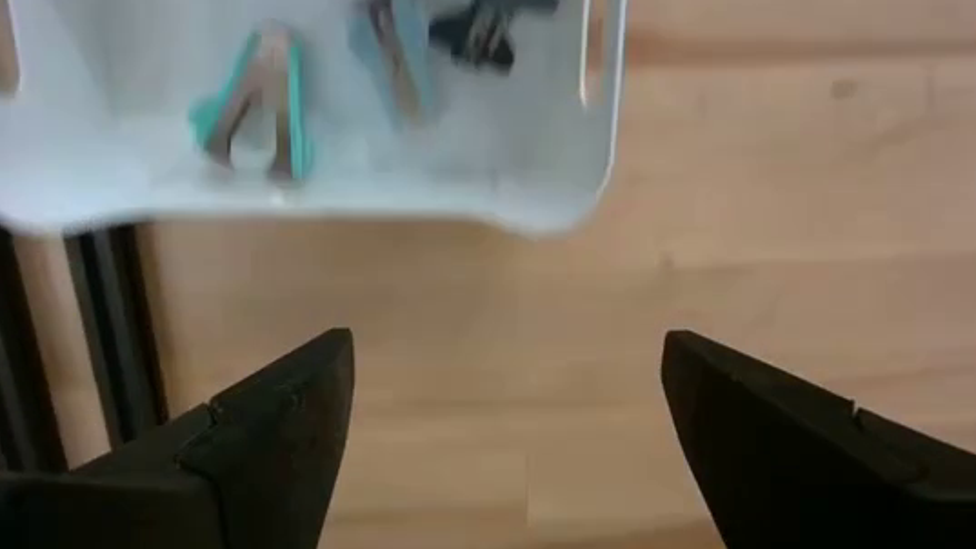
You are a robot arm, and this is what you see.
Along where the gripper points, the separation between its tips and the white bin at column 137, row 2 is 6in.
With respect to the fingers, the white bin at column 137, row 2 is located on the left.
